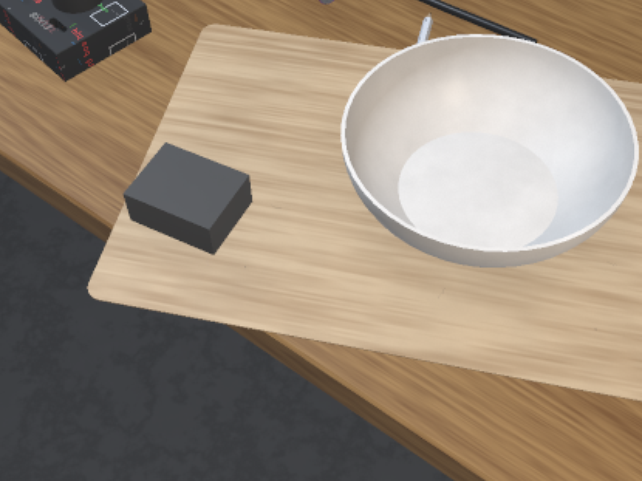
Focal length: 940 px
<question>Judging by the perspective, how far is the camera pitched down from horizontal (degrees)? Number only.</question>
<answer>53</answer>
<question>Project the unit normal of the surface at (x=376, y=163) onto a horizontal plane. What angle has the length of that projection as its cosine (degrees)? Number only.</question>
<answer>45</answer>
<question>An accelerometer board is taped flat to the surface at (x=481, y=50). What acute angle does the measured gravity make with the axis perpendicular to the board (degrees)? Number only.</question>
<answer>78</answer>
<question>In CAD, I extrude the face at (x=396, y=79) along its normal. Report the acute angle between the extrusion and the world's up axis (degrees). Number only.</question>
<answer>69</answer>
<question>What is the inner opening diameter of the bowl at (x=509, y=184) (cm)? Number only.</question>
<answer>17</answer>
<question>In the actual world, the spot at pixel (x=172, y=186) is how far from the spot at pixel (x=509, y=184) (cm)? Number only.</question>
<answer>22</answer>
